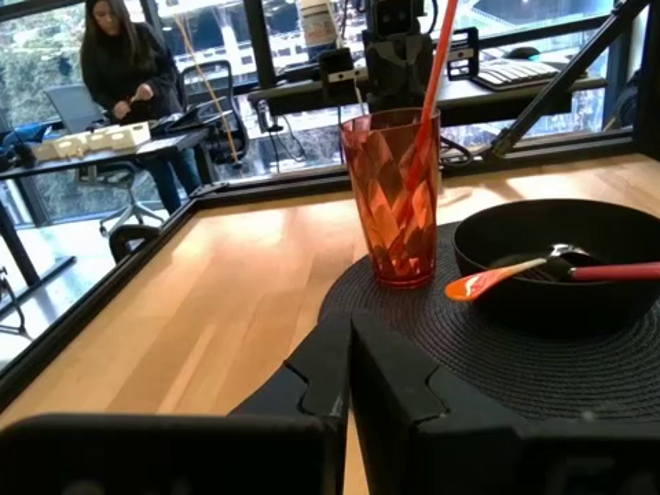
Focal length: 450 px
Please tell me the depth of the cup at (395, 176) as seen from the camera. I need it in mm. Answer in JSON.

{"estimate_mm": 400}

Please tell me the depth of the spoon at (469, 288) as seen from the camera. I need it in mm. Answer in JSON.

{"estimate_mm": 306}

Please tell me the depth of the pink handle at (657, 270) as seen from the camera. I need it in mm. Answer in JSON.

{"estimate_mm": 267}

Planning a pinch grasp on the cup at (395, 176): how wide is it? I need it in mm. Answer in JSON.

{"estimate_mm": 77}

